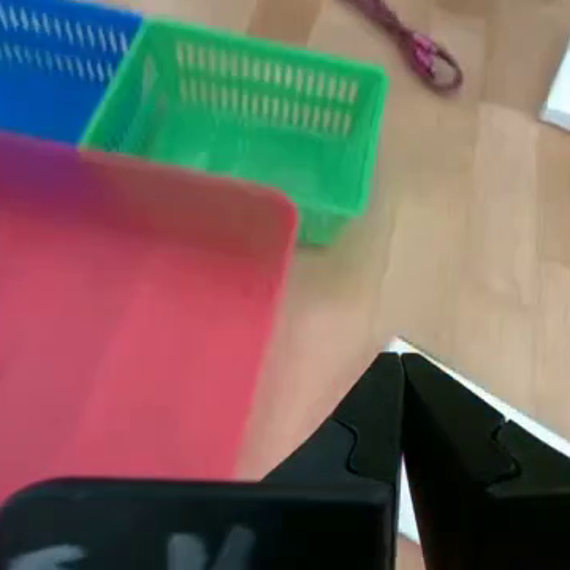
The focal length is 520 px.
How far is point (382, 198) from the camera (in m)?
0.34
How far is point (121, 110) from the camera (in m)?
0.29
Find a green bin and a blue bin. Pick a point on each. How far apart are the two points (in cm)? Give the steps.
Green bin: pixel (231, 105), depth ≈ 34.7 cm
Blue bin: pixel (0, 64), depth ≈ 34.3 cm
Difference across the image ≈ 15.8 cm
Depth difference = 34.7 - 34.3 = 0.4 cm
Straight-line distance = √(difference across the image² + depth difference²) = √(15.8² + 0.4²) = 15.8 cm
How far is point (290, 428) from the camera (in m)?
0.27
